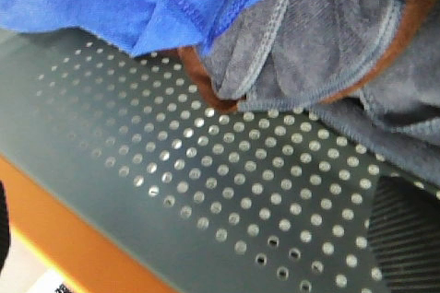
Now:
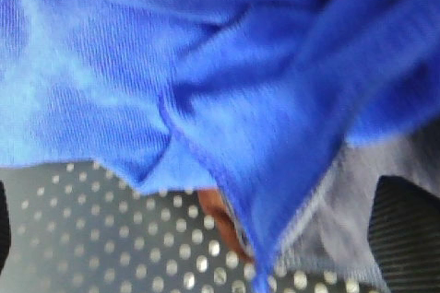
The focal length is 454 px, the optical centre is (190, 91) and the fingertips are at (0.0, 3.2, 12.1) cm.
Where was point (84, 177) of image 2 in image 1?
[90, 58]
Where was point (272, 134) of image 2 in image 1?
out of view
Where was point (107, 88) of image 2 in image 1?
out of view
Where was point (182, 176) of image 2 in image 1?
[166, 35]
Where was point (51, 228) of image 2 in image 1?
[63, 93]
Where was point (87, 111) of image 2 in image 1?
out of view
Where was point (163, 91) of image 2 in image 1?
out of view
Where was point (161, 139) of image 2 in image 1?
[149, 6]
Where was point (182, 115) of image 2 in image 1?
out of view
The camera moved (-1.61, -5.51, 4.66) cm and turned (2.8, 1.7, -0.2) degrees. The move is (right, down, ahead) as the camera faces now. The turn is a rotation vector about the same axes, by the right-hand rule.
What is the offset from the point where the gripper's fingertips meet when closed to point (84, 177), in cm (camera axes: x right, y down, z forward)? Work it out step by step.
In image 1: (90, 58)
Lens distortion: small
With the camera's turn undone = (90, 58) rotated by (-2.8, -1.7, 0.2) degrees = (76, 80)
Parallax in y = 80 - 177 = -97 px
Pixels from centre = 80 - 91 = -11 px
Depth = (focal length * move down - pixels from centre * move ahead) / parallax = (454 * (-5.51) - (-11) * 4.66) / (-97) = (-2501.54 - (-51.26)) / (-97) = -2450.28 / (-97) = 25.3 cm
Right of the camera = (x - centre x) * depth / focal length = (84 - 190) * 25.3 / 454 = -5.9 cm
Down from the camera = (y - centre y) * depth / focal length = (177 - 91) * 25.3 / 454 = 4.8 cm
Offset = (right, down, depth) - fingertips = (-5.9, 4.8, 25.3) - (0.0, 3.2, 12.1) = (-5.9, 1.6, 13.2) cm
If I closed now, would that point be between the fingertips? no
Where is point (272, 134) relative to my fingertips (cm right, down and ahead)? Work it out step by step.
In image 1: out of view, so can't triangulate
Estimated depth ≈ 14.6 cm
Right of the camera = (x - centre x) * depth / focal length = (272 - 190) * 14.6 / 454 = 2.6 cm
Down from the camera = (y - centre y) * depth / focal length = (134 - 91) * 14.6 / 454 = 1.4 cm
Offset = (right, down, depth) - fingertips = (2.6, 1.4, 14.6) - (0.0, 3.2, 12.1) = (2.6, -1.8, 2.5) cm
If I closed now, would that point be between the fingertips? no
